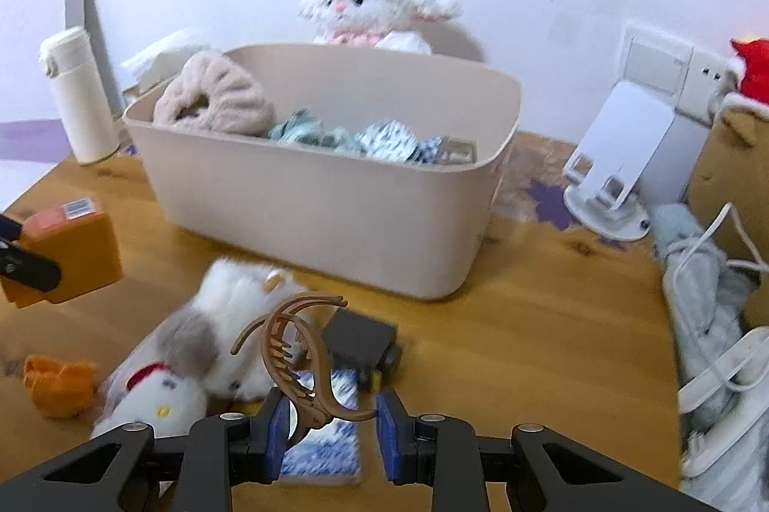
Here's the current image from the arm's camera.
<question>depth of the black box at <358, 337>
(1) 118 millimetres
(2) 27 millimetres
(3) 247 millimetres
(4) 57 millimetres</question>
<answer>3</answer>
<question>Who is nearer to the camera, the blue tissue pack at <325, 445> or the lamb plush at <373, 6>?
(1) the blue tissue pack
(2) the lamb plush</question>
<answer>1</answer>
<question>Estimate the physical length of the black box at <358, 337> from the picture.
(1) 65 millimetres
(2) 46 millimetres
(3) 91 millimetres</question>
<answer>2</answer>
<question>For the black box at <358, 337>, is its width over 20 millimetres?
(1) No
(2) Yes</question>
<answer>2</answer>
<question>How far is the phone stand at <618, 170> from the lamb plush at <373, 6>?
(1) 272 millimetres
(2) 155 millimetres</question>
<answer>1</answer>
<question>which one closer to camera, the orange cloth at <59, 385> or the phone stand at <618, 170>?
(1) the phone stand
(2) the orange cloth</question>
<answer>2</answer>
